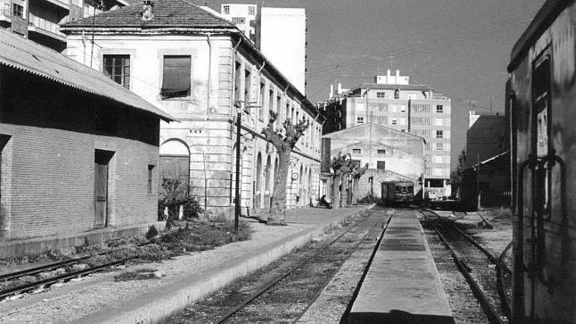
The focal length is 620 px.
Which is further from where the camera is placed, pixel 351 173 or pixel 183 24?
pixel 351 173

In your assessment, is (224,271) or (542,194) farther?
(224,271)

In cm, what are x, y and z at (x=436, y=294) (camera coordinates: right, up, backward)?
(232, -207, -974)

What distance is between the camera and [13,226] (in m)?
12.9

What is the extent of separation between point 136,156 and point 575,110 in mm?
17892

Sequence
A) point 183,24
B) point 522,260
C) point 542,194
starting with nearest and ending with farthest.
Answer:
point 542,194, point 522,260, point 183,24

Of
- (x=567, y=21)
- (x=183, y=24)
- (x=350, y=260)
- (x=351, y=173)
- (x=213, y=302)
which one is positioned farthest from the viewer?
(x=351, y=173)

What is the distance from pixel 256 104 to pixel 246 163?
2.91 m

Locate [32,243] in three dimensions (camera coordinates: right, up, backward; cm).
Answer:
(-517, -164, -1261)

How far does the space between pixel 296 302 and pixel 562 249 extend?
7009 millimetres

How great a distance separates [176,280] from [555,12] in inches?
321

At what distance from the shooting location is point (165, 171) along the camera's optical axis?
27.2 metres

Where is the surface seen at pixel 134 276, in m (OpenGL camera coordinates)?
(-2.66, -1.98, -10.80)

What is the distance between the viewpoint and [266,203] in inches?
1385

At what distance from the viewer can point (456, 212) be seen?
153 feet

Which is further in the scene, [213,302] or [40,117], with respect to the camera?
[40,117]

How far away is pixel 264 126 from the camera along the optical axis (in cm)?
3472

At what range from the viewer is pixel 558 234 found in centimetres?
331

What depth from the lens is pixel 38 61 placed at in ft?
47.0

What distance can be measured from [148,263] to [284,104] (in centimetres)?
2757

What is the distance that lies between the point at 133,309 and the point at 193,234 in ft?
34.9

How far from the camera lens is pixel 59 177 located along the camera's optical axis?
14.8 meters

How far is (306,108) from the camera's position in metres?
49.6
